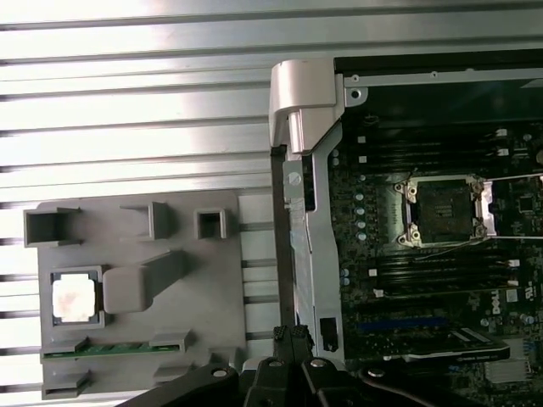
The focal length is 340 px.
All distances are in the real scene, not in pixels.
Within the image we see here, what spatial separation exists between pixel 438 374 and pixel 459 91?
0.28m

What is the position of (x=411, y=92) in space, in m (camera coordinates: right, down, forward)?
(0.097, -0.078, 0.230)

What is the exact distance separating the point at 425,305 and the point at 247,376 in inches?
11.88

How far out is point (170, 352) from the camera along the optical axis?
0.36 meters

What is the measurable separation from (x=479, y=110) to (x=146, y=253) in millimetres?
360

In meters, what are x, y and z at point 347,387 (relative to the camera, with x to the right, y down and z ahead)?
(0.022, 0.052, 0.095)

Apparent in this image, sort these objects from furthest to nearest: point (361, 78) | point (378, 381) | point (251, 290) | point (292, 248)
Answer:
point (251, 290), point (292, 248), point (361, 78), point (378, 381)

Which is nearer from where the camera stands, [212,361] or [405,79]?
[405,79]

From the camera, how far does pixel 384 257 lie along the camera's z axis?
35.1 centimetres

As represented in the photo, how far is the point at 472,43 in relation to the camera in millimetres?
381

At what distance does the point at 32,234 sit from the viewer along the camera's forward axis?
327 millimetres

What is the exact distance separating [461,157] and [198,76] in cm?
29.9

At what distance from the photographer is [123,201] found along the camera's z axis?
36.5 centimetres

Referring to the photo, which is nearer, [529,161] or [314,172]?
[314,172]

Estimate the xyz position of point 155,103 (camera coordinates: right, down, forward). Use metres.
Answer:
(-0.127, -0.116, 0.374)

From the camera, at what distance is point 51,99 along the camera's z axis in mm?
373

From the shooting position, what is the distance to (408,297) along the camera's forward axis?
347 mm

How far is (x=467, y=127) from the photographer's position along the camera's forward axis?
35.6cm

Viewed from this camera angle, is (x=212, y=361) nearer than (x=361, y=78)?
No

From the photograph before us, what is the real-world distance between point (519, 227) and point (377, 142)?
17.8 centimetres

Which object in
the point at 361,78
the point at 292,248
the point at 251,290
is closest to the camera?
the point at 361,78

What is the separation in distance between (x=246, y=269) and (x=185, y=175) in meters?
0.12

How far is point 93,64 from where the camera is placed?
374 millimetres
